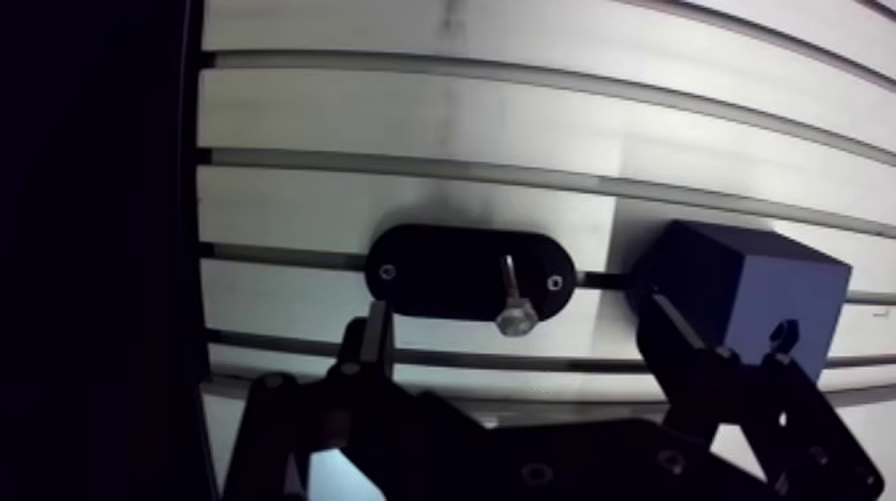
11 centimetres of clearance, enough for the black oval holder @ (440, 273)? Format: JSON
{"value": true}

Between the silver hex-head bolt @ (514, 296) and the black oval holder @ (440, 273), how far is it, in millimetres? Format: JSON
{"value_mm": 38}

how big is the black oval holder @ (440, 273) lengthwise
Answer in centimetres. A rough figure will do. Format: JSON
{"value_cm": 10}

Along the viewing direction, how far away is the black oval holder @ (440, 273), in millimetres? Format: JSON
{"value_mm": 238}

